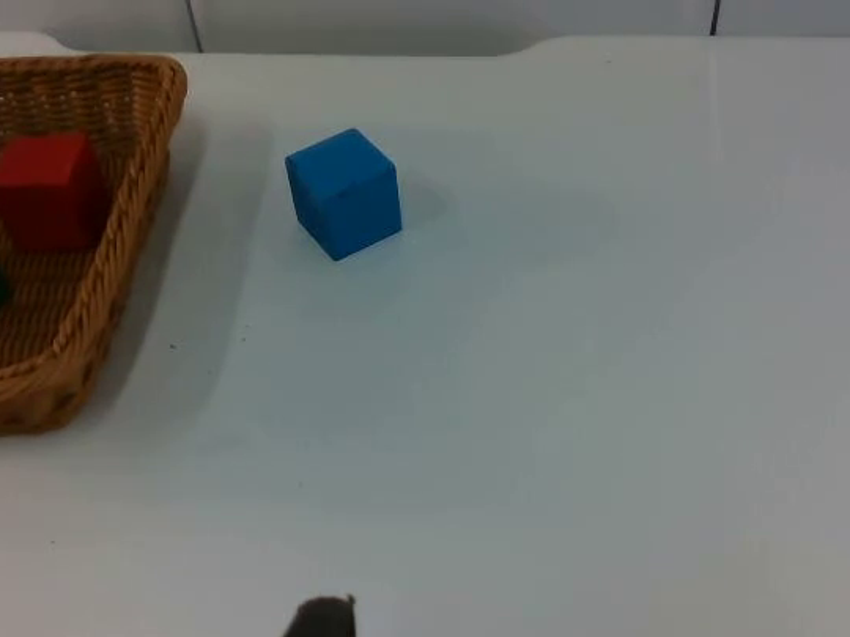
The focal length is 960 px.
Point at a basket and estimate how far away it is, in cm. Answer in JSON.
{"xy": [24, 376], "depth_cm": 44.7}
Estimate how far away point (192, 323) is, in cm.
55.6
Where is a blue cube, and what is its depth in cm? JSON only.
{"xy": [342, 181], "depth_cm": 55.0}
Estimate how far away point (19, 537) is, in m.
0.471
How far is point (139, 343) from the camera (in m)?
0.549
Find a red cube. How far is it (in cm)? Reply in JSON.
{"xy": [48, 192], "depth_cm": 55.5}
